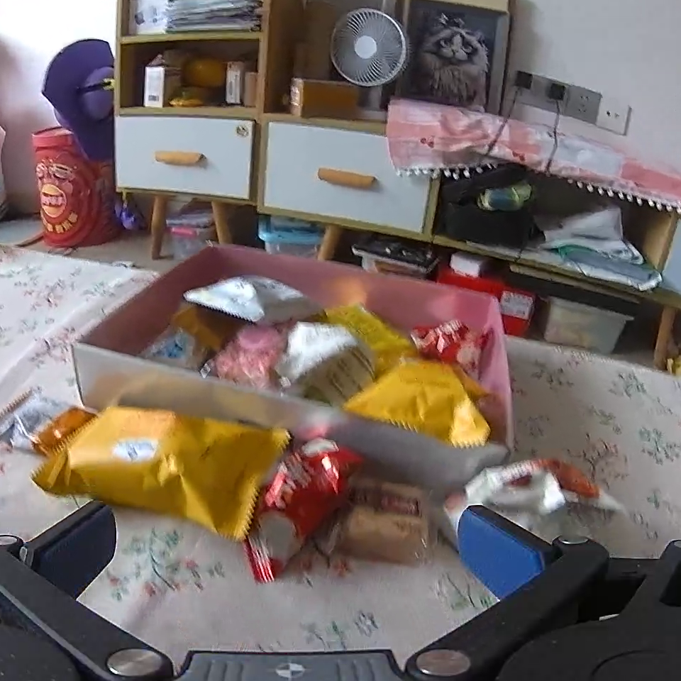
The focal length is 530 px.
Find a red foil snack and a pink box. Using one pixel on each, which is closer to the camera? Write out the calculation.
Red foil snack: pixel (308, 487), depth ≈ 23.0 cm
Pink box: pixel (111, 365), depth ≈ 28.8 cm
Comparison: 23.0 < 28.8
Closer: red foil snack
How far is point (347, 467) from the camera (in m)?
0.236
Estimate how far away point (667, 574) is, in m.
0.067
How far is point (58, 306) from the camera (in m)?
0.438
